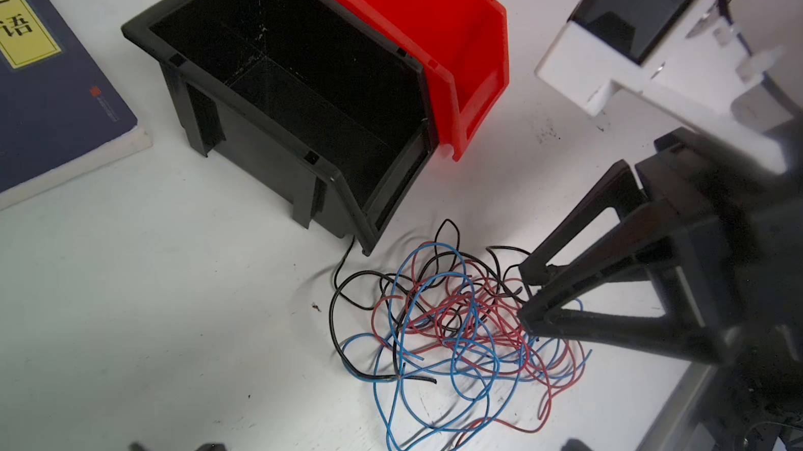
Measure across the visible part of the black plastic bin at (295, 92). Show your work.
Actual span: about 12.8 cm
Edge pixels: (232, 160), (341, 6)
Span in pixels = sqrt((341 - 232)^2 + (160 - 6)^2) = 189 px
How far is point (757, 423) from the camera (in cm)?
32.2
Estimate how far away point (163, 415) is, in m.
0.200
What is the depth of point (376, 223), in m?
0.246
